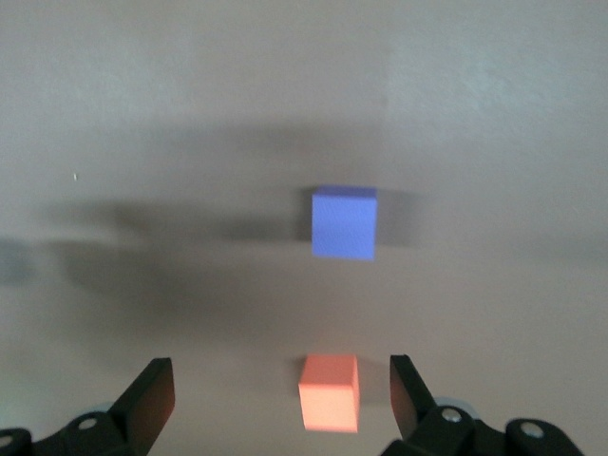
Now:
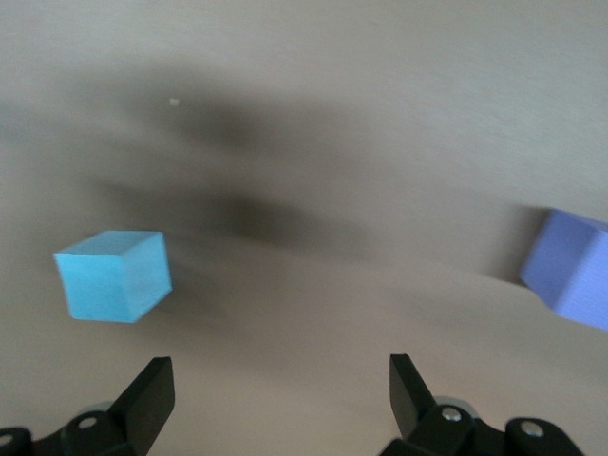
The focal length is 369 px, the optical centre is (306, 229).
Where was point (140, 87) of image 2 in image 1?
[52, 173]
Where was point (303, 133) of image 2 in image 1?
[154, 177]
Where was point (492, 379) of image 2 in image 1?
[334, 314]
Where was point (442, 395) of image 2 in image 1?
[306, 334]
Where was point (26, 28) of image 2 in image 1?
out of view
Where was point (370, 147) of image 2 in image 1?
[196, 175]
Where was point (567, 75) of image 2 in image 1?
[292, 100]
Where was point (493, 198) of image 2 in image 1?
[281, 188]
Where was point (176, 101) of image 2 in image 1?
[75, 176]
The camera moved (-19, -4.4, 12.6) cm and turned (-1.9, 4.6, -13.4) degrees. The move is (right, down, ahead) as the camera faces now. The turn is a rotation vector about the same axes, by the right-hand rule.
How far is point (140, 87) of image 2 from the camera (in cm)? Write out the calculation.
In image 1: (52, 173)
Lens distortion: small
With the camera's turn undone = (52, 173) rotated by (1.9, -4.6, 13.4) degrees = (27, 92)
Parallax in x = 27 - 140 = -113 px
Pixels from centre = 27 - 306 = -279 px
Depth = (focal length * move right - pixels from centre * move ahead) / parallax = (369 * (-19) - (-279) * 12.6) / (-113) = (-7011 - (-3515.4)) / (-113) = -3495.6 / (-113) = 30.9 cm
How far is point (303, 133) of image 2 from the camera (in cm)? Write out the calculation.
In image 1: (154, 177)
Lens distortion: small
With the camera's turn undone = (154, 177) rotated by (1.9, -4.6, 13.4) degrees = (136, 124)
Parallax in x = 136 - 303 = -167 px
Pixels from centre = 136 - 306 = -170 px
Depth = (focal length * move right - pixels from centre * move ahead) / parallax = (369 * (-19) - (-170) * 12.6) / (-167) = (-7011 - (-2142)) / (-167) = -4869 / (-167) = 29.2 cm
